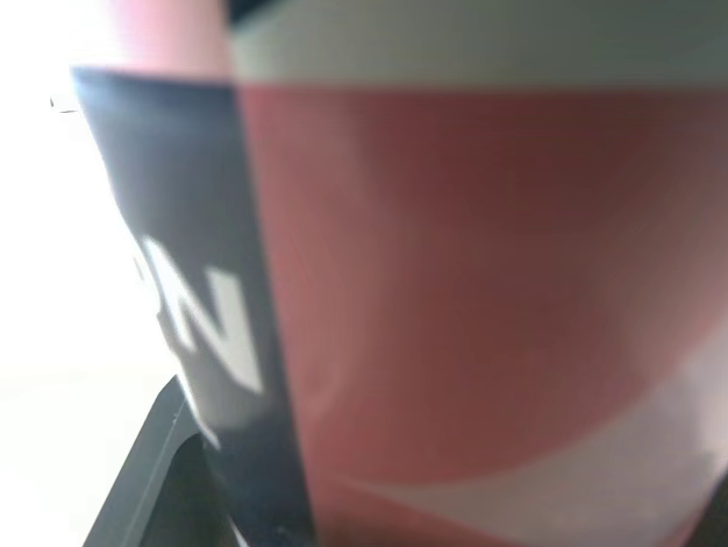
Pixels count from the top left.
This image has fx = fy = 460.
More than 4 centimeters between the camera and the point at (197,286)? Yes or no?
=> Yes.
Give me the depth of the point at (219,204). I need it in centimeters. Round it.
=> 5 centimeters.
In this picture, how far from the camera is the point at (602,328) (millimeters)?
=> 49 millimeters.
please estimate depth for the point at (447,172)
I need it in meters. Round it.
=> 0.04 meters.
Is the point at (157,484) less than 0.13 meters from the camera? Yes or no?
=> Yes.
